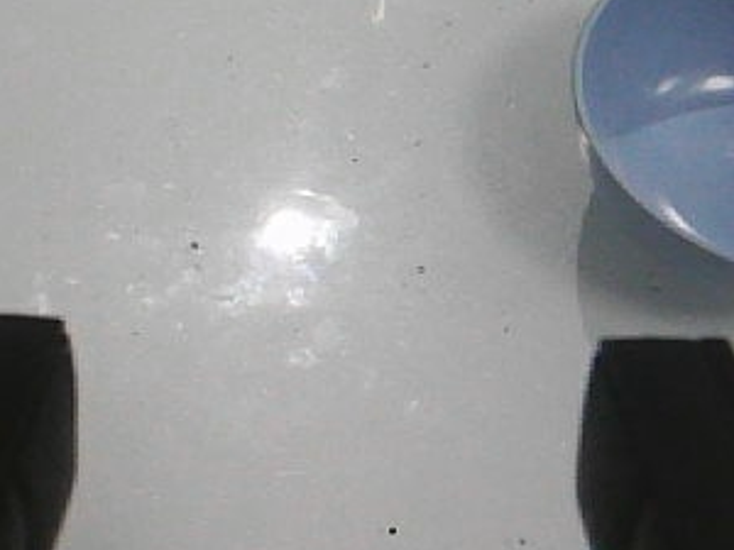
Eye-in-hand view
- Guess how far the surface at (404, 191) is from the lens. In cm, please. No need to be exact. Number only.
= 42
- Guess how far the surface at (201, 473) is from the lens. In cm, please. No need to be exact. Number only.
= 38
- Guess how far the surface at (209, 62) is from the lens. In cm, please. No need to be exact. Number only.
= 45
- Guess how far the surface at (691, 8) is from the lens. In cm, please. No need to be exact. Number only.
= 42
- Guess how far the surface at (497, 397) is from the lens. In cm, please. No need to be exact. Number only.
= 39
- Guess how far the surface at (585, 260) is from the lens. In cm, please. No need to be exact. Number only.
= 41
